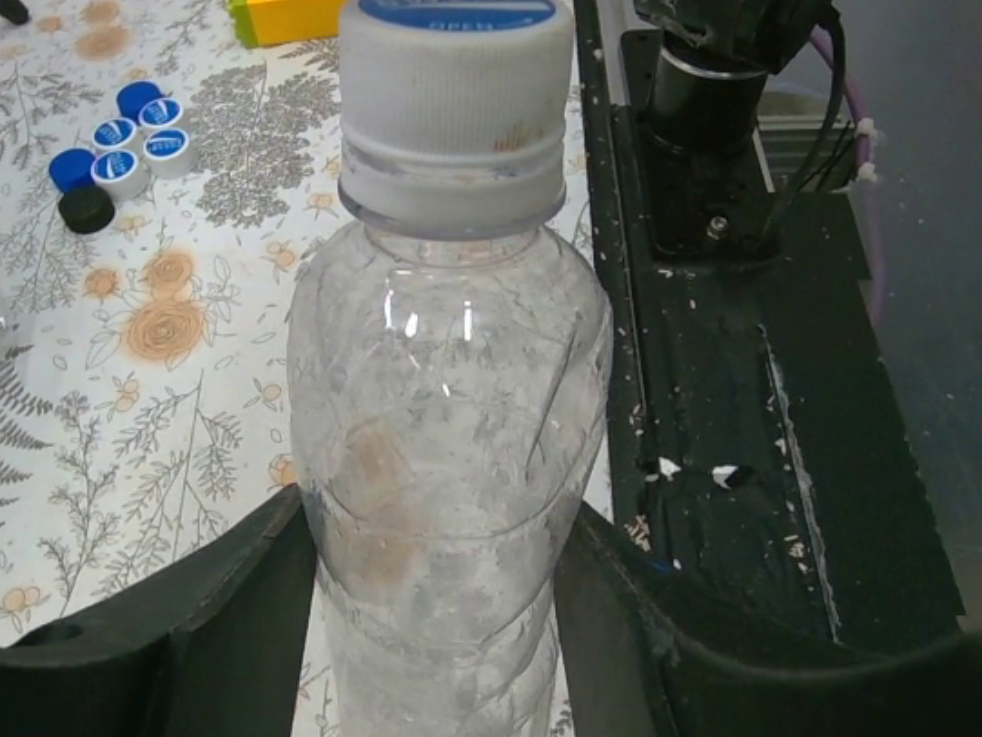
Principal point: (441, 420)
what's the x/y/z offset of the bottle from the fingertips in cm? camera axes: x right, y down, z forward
(0.3, -2.8, -4.5)
